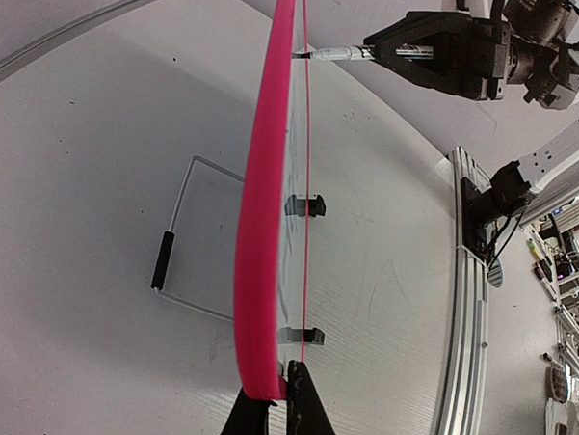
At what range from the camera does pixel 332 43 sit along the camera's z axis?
62.6 cm

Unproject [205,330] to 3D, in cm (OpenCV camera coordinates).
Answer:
(-7.6, 10.3, 28.0)

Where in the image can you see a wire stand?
[162,260]

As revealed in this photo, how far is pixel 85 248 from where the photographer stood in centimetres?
25.4

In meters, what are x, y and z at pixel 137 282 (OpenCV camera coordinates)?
(-0.135, 0.058, 0.267)

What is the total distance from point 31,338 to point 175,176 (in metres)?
0.217

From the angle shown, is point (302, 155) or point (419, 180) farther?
point (419, 180)

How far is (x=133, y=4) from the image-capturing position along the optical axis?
43.5 centimetres

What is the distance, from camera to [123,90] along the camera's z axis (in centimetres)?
34.7

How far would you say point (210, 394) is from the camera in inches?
10.03

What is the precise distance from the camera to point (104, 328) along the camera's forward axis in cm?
23.5

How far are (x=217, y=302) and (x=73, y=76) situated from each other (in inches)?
12.64

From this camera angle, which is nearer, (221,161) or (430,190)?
(221,161)

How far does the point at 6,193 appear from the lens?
0.228 m

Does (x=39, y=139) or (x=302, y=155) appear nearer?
(x=39, y=139)

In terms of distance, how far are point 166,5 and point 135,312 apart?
0.508 m

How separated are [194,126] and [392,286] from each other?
33.0 cm

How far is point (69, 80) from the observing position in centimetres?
31.2
